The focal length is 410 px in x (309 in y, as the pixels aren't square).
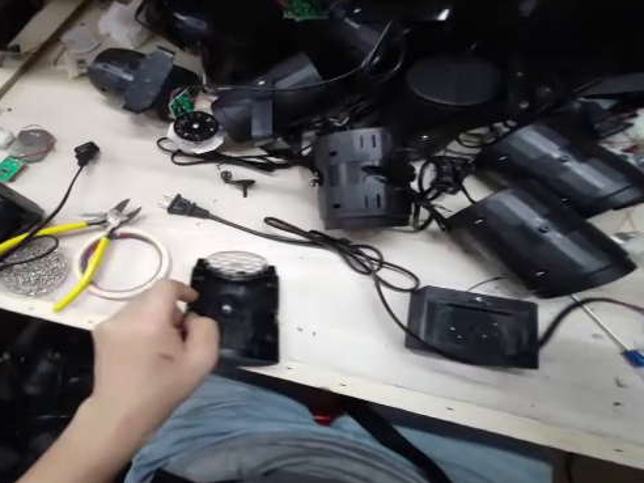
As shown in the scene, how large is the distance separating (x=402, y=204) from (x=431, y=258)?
0.085 m

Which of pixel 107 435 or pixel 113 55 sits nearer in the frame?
pixel 107 435

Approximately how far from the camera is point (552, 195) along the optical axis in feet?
1.253

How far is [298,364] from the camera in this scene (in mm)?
351

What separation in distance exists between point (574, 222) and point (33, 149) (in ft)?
1.684

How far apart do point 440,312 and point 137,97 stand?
374 mm

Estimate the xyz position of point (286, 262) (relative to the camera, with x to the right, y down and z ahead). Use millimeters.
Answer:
(-37, 26, 397)

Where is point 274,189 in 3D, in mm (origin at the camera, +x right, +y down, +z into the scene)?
(-53, -73, 429)

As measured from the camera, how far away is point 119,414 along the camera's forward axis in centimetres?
23.6

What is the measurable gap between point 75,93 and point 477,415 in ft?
1.987

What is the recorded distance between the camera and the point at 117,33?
489 mm

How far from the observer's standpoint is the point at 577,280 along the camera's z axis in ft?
1.185

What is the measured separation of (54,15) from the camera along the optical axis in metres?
0.482

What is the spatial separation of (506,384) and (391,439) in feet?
0.547

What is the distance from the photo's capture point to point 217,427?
424mm

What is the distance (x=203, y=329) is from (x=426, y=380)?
192mm

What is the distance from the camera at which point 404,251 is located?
0.416 metres

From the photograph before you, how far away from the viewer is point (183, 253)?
1.234ft

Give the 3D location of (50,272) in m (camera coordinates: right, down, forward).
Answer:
(-0.260, 0.042, 0.339)

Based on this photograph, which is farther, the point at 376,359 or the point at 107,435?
the point at 376,359
